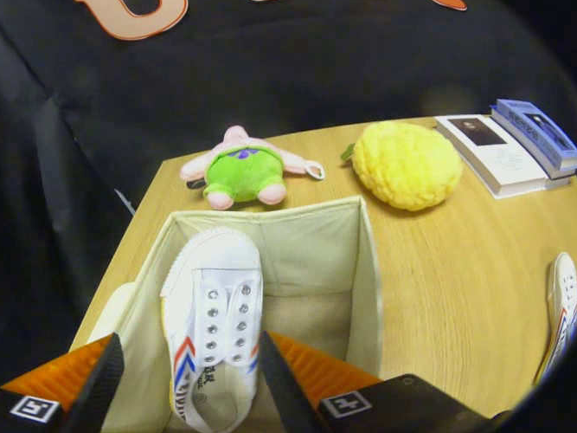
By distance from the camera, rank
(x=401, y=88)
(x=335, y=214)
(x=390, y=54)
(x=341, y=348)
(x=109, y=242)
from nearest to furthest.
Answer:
(x=335, y=214), (x=341, y=348), (x=390, y=54), (x=401, y=88), (x=109, y=242)

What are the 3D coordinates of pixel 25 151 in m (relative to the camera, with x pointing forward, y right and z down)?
(0.524, -0.712, -0.228)

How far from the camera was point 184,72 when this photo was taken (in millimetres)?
604

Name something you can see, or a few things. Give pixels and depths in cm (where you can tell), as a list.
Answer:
- wooden table [460, 299]
- white book [495, 151]
- storage box [322, 247]: 27.5 cm
- round yellow plush [407, 164]: 37.2 cm
- blue book [541, 134]

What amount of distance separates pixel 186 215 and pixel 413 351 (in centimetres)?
30.9

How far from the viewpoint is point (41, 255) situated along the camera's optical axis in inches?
22.95

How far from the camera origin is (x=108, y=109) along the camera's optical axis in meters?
0.66

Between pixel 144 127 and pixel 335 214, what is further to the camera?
pixel 144 127

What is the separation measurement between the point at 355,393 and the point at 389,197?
36.1 cm

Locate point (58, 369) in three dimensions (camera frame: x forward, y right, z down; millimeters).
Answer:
(72, -88, 76)

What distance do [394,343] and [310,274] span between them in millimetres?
142

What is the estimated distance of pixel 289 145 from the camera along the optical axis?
0.65 m

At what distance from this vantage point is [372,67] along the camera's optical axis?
59.9 cm

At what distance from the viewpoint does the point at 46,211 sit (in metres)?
0.62

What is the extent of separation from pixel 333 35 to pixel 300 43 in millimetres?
88

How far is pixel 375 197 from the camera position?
469 mm

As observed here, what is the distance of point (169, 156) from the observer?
801mm

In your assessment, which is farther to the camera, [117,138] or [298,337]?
[117,138]
